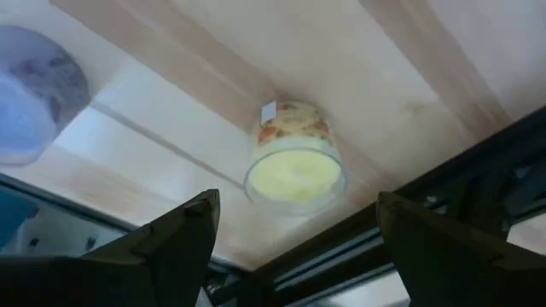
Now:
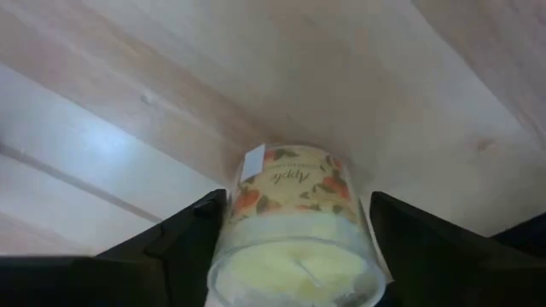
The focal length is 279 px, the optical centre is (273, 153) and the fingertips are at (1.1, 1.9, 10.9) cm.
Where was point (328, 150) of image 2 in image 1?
[316, 105]
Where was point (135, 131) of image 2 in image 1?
[191, 93]
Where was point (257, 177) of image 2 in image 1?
[273, 120]
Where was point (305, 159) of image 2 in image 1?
[303, 110]
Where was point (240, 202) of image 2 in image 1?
[263, 134]
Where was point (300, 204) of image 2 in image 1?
[302, 133]
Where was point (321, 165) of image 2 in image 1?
[312, 114]
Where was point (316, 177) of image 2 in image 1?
[310, 120]
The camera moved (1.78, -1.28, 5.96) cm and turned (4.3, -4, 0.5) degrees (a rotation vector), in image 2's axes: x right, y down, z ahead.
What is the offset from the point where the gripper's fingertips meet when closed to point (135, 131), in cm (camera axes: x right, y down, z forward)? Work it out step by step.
In image 1: (191, 93)
Lens distortion: small
With the camera's turn undone = (191, 93) rotated by (-4.3, 4, -0.5) degrees = (212, 116)
Parallax in x = 212 - 135 = 77 px
Pixels from centre = 212 - 273 = -61 px
Depth = (focal length · move right - pixels from centre · move ahead) / parallax = (279 · 1.78 - (-61) · 5.96) / 77 = (496.62 - (-363.56)) / 77 = 860.18 / 77 = 11.2 cm
Right of the camera = (x - centre x) · depth / focal length = (135 - 273) · 11.2 / 279 = -5.5 cm
Down from the camera = (y - centre y) · depth / focal length = (131 - 153) · 11.2 / 279 = -0.9 cm
From the fingertips = (right, down, depth) - fingertips = (-5.5, -0.9, 11.2) - (1.1, 1.9, 10.9) = (-6.6, -2.8, 0.3) cm
Would the fingertips close on that exact spot? no
